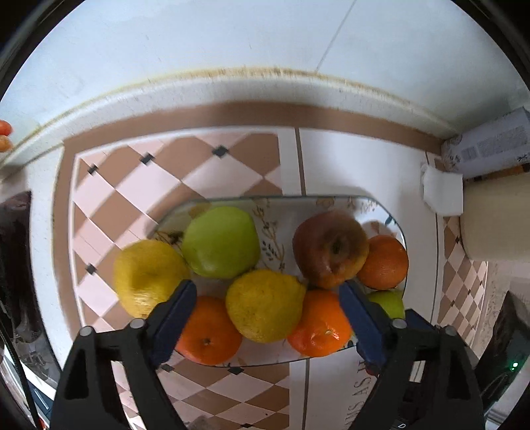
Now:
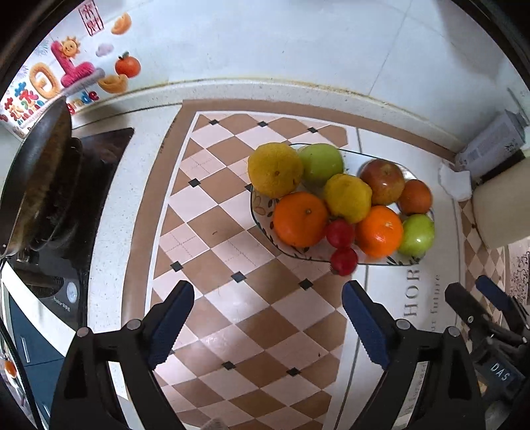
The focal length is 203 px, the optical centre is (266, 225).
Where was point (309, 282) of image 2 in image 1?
[239, 368]
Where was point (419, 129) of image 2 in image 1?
[398, 115]
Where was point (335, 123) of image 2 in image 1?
[258, 128]
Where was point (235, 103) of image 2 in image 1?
[115, 129]
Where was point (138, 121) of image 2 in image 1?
[33, 178]
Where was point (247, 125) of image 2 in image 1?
[129, 165]
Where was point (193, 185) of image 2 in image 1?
[90, 272]
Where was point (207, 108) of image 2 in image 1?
[86, 146]
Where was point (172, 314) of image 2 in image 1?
on the gripper
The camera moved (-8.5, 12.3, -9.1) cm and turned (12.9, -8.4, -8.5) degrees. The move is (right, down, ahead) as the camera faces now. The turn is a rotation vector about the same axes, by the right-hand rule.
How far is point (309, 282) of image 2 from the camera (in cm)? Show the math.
Match in image 1: (239, 368)
Lens distortion: too large to triangulate
Depth ≈ 24.1 cm
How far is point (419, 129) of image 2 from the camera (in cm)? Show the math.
Match in image 1: (398, 115)
Lens distortion: too large to triangulate
Depth ≈ 29.9 cm
